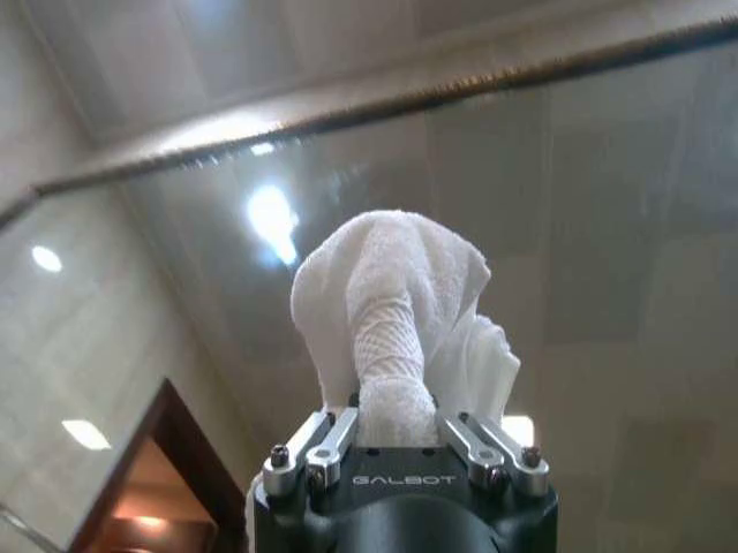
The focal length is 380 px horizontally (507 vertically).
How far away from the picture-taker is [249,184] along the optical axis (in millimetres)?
1088

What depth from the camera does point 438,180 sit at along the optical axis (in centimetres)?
97.3

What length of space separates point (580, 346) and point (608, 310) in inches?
4.66

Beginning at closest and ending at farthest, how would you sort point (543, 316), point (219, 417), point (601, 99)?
point (601, 99)
point (543, 316)
point (219, 417)

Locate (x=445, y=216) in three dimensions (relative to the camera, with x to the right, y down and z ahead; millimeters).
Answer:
(193, -134, 1015)

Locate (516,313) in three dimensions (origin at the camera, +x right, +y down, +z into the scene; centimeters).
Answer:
(42.4, 7.3, 111.9)

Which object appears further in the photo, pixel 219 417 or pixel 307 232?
pixel 219 417

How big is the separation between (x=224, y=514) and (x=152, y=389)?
580mm

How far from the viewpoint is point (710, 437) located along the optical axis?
3.927 ft

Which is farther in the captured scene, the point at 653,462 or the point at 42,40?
the point at 653,462

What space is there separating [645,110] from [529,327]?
1.694ft

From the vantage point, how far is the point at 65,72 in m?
1.017

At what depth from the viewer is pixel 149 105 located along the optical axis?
3.339 feet

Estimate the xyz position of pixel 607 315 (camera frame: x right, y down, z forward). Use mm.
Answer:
(666, 72, 1065)

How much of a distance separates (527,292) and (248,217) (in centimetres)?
84.7

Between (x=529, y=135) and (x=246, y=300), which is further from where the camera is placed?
(x=246, y=300)

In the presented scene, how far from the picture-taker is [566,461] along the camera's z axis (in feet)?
4.502

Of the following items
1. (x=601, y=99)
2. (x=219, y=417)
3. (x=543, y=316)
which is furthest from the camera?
(x=219, y=417)

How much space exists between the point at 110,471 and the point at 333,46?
42.62 inches

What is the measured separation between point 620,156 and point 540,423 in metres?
0.740

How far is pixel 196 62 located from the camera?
0.942 m

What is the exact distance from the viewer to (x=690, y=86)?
78.2 cm

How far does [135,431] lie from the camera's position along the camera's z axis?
1151mm
